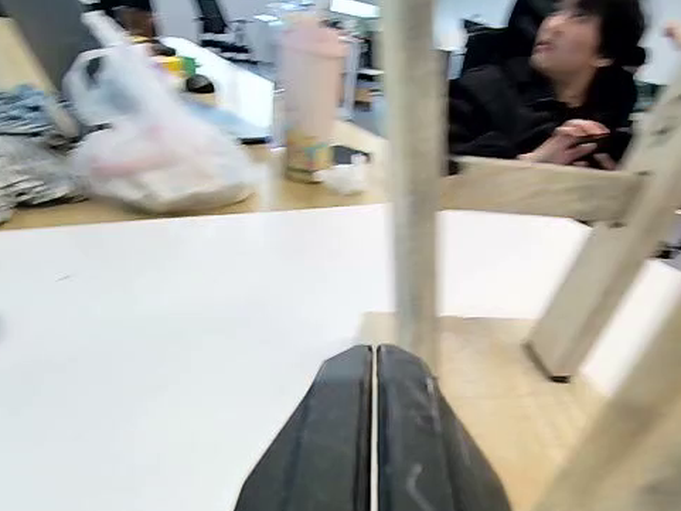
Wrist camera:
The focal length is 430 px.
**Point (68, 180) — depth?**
around 443 millimetres

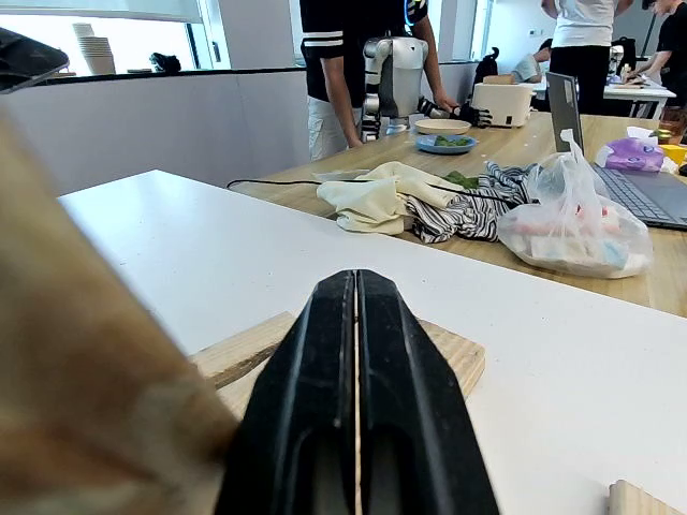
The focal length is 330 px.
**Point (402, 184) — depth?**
around 518 millimetres

